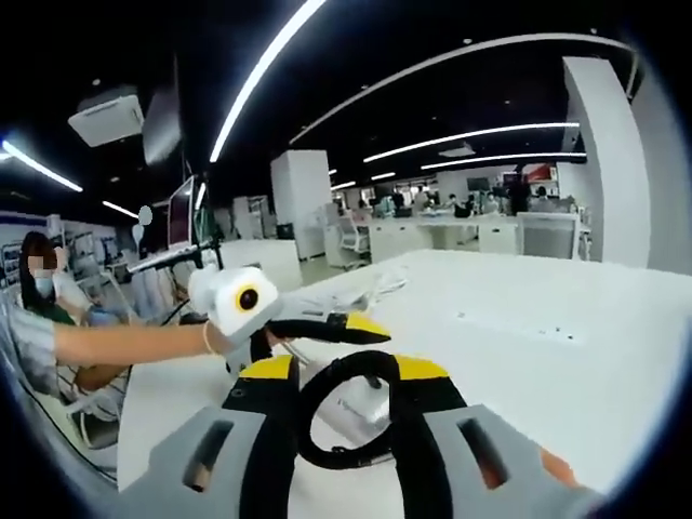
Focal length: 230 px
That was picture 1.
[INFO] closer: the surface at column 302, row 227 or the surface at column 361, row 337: The surface at column 361, row 337
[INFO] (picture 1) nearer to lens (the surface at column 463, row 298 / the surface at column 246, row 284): The surface at column 246, row 284
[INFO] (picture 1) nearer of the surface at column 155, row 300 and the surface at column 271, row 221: The surface at column 155, row 300
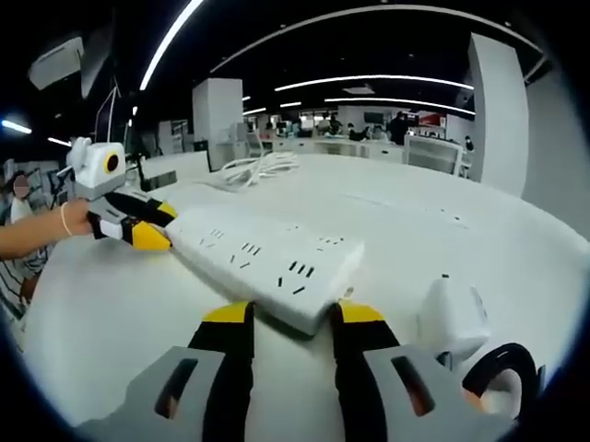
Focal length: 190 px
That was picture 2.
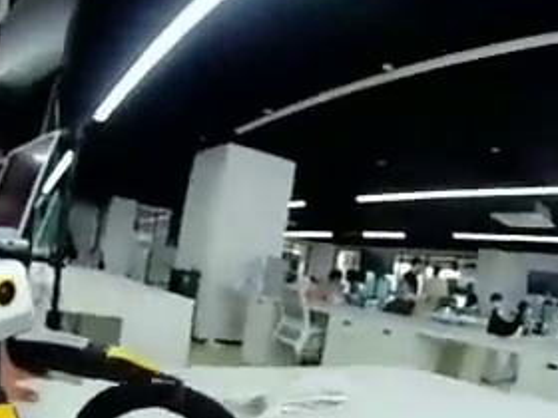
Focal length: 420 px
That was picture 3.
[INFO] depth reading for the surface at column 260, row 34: 322.0 cm
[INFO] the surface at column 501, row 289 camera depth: 455.6 cm
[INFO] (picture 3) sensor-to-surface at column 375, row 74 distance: 328.8 cm
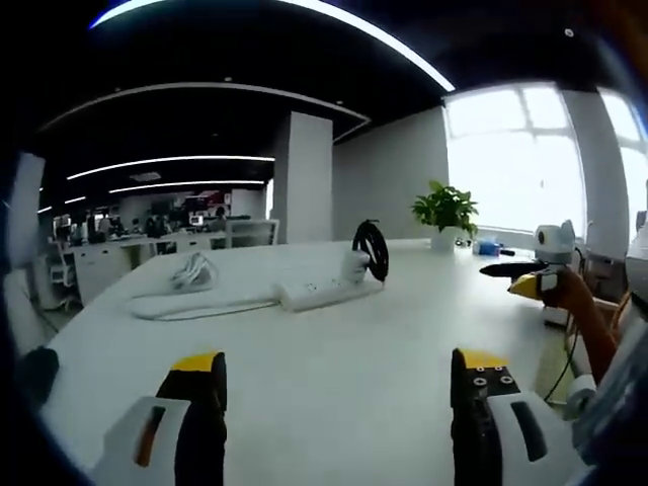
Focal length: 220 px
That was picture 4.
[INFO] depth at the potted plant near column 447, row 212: 93.8 cm
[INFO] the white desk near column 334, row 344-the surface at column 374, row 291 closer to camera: The white desk near column 334, row 344
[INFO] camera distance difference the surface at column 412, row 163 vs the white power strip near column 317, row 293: 225.8 cm
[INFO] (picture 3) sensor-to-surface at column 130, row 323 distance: 205.3 cm
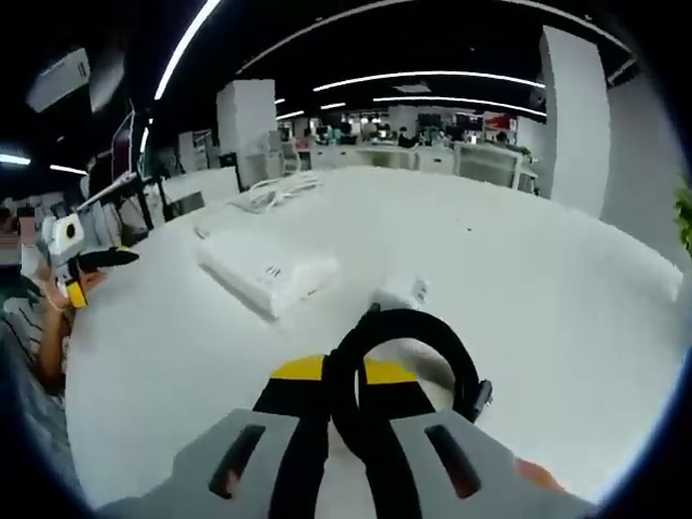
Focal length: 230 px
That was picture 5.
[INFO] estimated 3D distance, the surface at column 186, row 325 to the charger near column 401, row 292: 21.8 cm
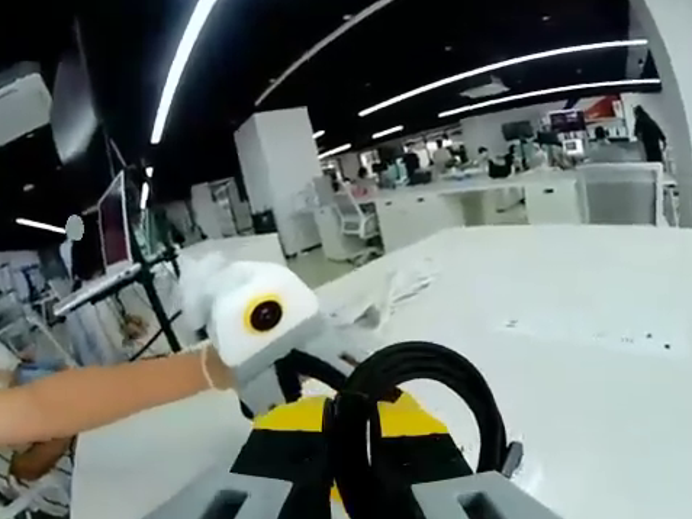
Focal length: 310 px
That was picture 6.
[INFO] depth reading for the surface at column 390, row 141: 495.0 cm
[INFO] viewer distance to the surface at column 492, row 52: 328.3 cm
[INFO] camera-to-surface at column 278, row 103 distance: 438.9 cm
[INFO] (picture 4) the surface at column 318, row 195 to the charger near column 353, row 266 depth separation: 276.5 cm
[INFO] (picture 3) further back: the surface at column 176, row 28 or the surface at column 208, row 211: The surface at column 208, row 211
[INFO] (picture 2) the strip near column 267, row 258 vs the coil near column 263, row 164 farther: The coil
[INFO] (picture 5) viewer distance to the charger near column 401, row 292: 16.6 cm
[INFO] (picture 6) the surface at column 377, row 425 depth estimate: 8.7 cm
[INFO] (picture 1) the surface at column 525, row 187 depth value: 342.7 cm
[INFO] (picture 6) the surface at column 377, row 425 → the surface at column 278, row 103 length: 513.0 cm
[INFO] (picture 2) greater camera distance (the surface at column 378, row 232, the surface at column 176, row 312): The surface at column 378, row 232
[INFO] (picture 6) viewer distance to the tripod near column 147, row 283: 79.3 cm
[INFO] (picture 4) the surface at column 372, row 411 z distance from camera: 12.4 cm
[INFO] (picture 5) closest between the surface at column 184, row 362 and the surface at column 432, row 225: The surface at column 184, row 362
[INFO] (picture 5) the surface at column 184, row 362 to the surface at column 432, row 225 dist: 39.9 cm
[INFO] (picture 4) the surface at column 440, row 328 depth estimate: 24.3 cm
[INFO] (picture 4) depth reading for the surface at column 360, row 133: 323.6 cm
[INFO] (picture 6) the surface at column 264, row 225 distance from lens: 473.7 cm
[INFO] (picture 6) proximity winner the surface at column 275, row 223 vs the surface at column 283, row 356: The surface at column 283, row 356
